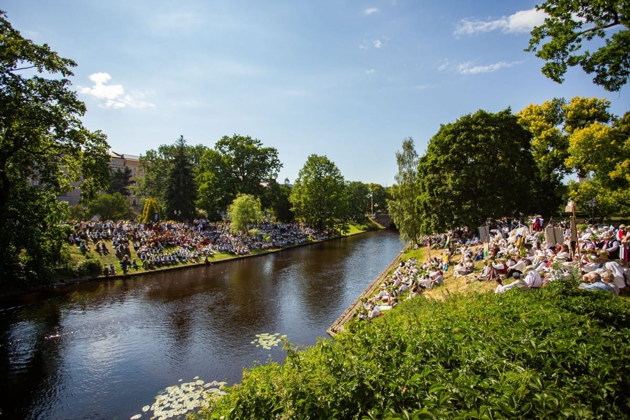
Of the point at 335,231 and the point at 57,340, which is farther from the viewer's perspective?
the point at 335,231

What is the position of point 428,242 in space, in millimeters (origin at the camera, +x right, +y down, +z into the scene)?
(9915, 2839, 28719)

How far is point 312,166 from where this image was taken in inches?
2559

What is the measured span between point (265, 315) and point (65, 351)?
30.8ft

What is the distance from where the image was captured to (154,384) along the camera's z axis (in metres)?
12.1

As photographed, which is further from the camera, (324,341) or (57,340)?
(57,340)

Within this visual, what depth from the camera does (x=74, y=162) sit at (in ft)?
65.6

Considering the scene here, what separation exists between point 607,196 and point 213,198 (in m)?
51.1

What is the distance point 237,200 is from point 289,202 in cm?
2318

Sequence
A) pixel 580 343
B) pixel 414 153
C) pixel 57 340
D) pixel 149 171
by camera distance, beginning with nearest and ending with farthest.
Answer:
pixel 580 343 < pixel 57 340 < pixel 414 153 < pixel 149 171

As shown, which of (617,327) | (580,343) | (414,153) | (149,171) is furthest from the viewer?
(149,171)

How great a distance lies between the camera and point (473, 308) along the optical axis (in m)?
8.82

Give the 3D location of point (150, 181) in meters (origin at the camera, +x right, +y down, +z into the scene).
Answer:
(-37.03, -6.38, 74.06)

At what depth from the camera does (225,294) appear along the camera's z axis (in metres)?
23.4

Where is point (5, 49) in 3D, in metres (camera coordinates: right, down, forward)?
(-14.50, -7.53, 15.42)

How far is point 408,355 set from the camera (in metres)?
5.35

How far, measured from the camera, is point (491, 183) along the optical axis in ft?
88.9

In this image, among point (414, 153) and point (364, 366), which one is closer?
point (364, 366)

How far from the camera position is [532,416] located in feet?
11.9

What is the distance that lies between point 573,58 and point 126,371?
20.0 m

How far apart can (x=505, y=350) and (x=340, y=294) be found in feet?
61.3

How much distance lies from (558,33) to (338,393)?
13139 mm

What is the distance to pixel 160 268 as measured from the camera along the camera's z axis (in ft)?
100
